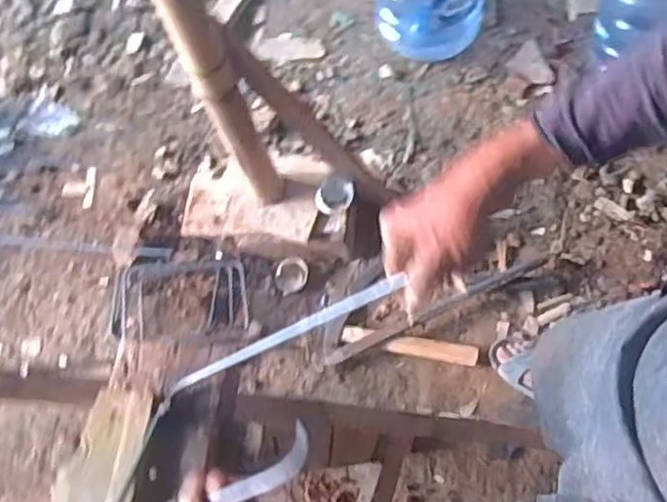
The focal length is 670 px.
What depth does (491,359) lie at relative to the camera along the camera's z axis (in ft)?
4.891

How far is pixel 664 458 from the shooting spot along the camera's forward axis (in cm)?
38.8

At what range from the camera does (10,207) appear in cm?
183.2

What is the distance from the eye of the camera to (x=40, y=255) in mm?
1735

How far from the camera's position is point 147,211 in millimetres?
1727

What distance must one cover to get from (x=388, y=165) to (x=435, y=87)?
0.299 metres

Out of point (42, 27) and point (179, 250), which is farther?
point (42, 27)

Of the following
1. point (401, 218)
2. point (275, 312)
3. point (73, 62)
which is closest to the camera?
point (401, 218)

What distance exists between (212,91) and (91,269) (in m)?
0.642

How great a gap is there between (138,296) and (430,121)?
2.864 feet

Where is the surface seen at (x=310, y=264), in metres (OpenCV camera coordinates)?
(-0.046, 0.037, 1.629)

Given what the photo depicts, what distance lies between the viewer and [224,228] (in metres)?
1.601

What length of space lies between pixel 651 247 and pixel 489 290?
1.460 ft

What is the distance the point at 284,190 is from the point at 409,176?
383 mm

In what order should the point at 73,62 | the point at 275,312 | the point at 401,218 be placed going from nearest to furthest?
the point at 401,218 < the point at 275,312 < the point at 73,62

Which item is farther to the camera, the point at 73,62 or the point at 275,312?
the point at 73,62

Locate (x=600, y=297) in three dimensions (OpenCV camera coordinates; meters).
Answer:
(0.661, 0.115, 1.578)

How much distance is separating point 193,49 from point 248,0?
1.054 metres

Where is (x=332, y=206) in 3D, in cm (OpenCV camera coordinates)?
(0.5, -9.4, 153.8)

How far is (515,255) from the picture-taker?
1.665 m

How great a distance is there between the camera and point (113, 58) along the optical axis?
2.078 m

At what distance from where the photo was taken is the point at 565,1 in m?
2.015

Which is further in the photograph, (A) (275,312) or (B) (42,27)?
(B) (42,27)
